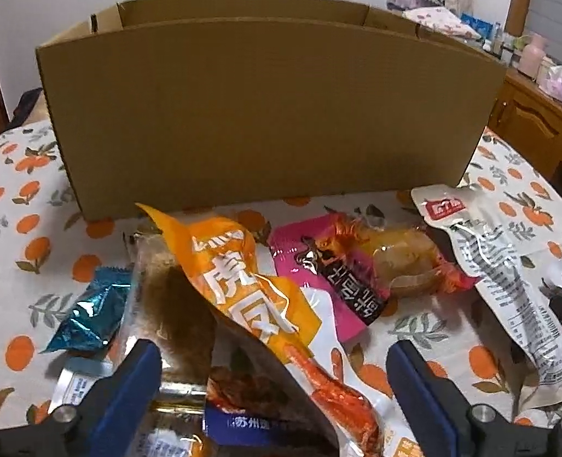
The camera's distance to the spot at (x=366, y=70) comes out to 174 mm.
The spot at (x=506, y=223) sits 247 mm from the camera.
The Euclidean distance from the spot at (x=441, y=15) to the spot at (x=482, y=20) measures 291 mm.
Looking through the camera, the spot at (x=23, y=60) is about 1395 mm away.
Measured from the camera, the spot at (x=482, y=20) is 1471 mm away.
